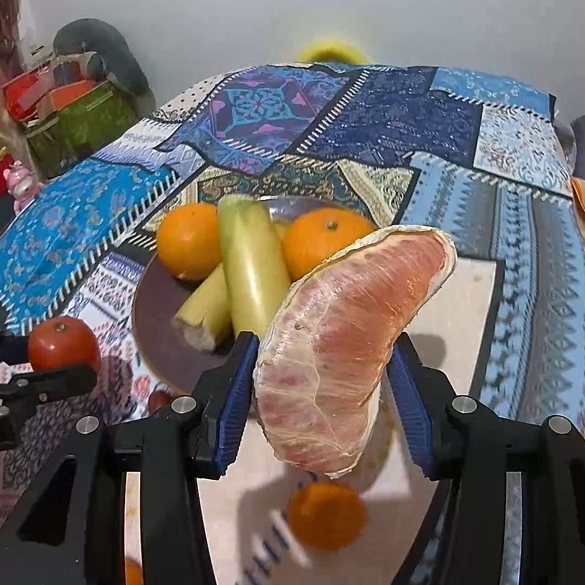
(1) Would the large peeled pomelo wedge seen at column 325, row 350 need a longer hook than the small orange seen at column 187, row 235 to pull it in to the camera?
Solution: No
(2) When the plate seen at column 178, row 364 is dragged toward the photo's centre, which side of it leads, left or right?
Solution: Right
(3) In a camera frame with z pointing forward, is the z-offset from the small orange seen at column 187, row 235 to the large peeled pomelo wedge seen at column 325, row 350 negative or positive?
Solution: Negative
(4) Which side of the small orange seen at column 187, row 235, left or right from the camera's view, can a gripper come in from sideways with no risk of bumping the large peeled pomelo wedge seen at column 325, row 350?
Solution: Left
(5) If the photo is trimmed a little at a time from the bottom, which of the small orange seen at column 187, row 235 or the large peeled pomelo wedge seen at column 325, row 350 gets cut off first?
Solution: The large peeled pomelo wedge
